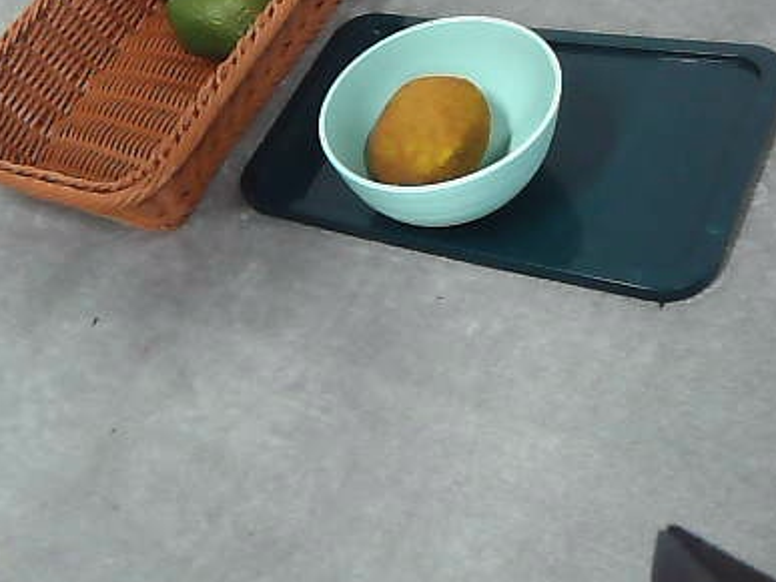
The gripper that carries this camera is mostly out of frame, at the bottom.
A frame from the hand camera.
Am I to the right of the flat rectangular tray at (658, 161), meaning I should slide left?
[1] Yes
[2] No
[2] No
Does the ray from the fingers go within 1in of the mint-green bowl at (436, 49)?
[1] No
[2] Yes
[1] No
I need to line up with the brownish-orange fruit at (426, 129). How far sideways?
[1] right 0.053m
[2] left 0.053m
[1] right 0.053m
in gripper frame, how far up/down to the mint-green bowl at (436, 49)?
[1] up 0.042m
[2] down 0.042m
[1] up 0.042m
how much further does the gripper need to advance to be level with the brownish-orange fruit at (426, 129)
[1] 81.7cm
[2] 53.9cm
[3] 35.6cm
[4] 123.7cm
[3] 35.6cm
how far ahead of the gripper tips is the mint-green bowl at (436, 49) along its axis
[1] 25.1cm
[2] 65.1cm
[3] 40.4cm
[3] 40.4cm
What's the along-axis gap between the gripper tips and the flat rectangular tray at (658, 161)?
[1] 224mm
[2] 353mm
[2] 353mm
